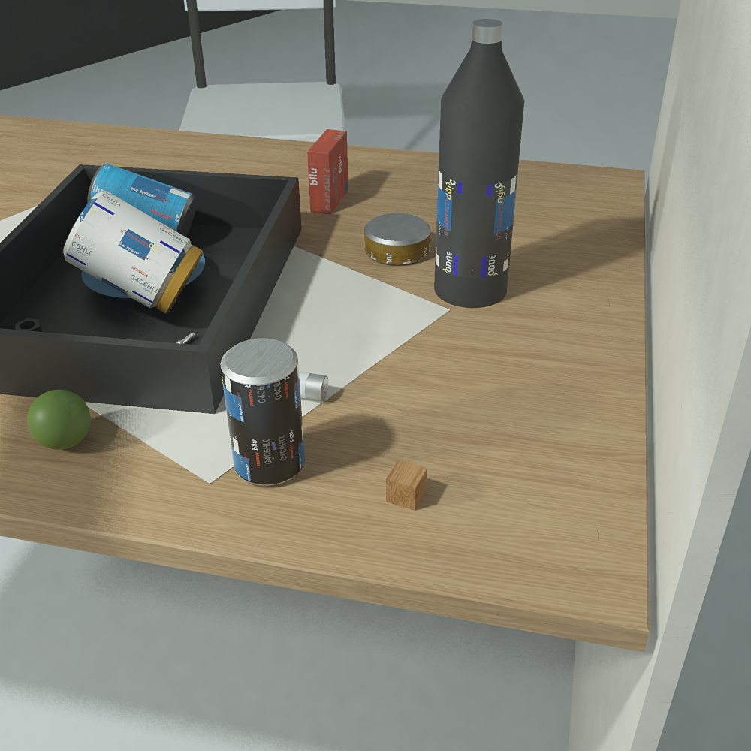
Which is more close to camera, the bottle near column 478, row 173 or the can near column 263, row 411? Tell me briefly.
The can is closer to the camera.
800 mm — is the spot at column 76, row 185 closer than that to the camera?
no
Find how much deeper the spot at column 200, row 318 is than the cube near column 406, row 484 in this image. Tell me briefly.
Roughly 260 mm.
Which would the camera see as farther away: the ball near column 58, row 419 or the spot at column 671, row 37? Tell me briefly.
Farther: the spot at column 671, row 37
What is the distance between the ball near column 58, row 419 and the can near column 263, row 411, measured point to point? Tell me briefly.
Straight line: 206 mm.
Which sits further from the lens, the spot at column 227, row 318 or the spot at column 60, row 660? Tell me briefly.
That's the spot at column 60, row 660.
